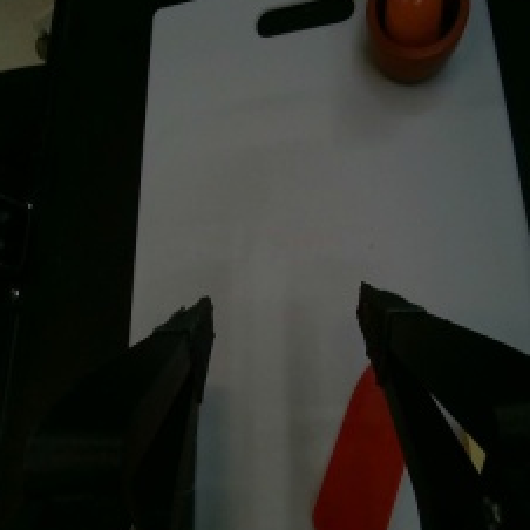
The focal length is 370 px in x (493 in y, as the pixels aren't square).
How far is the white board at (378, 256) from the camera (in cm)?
26.5
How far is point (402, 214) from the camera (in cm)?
26.4
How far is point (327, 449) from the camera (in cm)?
23.7
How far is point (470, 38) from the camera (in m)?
0.29
